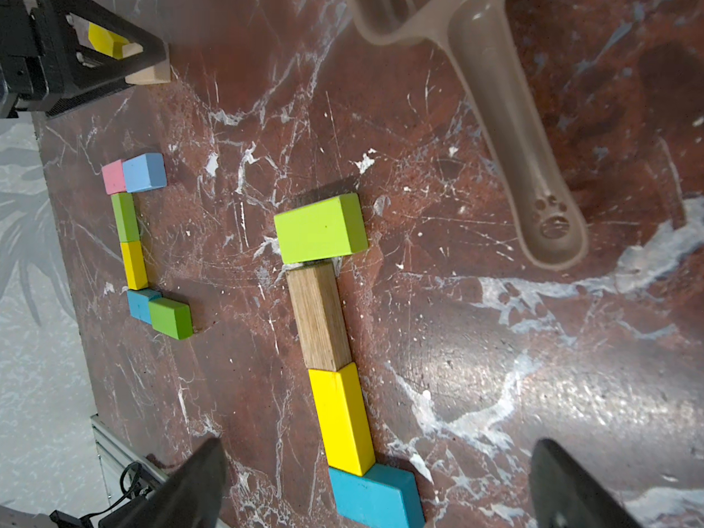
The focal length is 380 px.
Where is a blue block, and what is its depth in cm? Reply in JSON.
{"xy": [379, 500], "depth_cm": 21.8}
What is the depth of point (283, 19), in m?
0.22
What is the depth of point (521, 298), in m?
0.16
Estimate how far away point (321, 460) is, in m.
0.27
